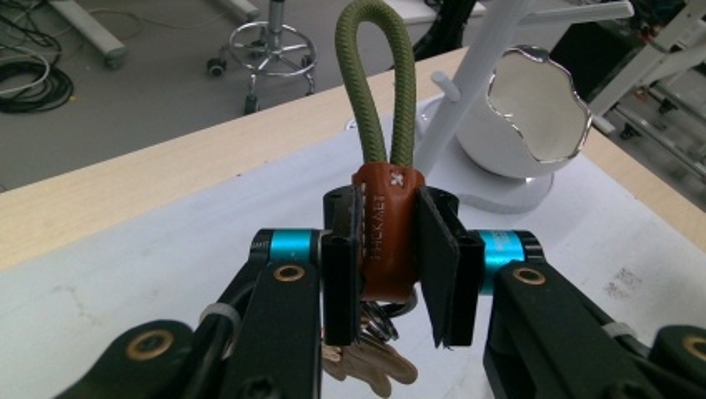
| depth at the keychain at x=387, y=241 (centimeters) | 10.3 |
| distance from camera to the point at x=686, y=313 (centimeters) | 35.5 |
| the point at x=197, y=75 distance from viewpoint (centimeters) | 132.1 |
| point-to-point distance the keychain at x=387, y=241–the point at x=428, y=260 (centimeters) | 1.5 |
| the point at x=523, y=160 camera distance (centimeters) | 32.9 |
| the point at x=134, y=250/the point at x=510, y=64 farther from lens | point at x=510, y=64 |
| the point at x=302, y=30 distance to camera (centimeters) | 163.4 |
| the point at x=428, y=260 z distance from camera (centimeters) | 9.3 |
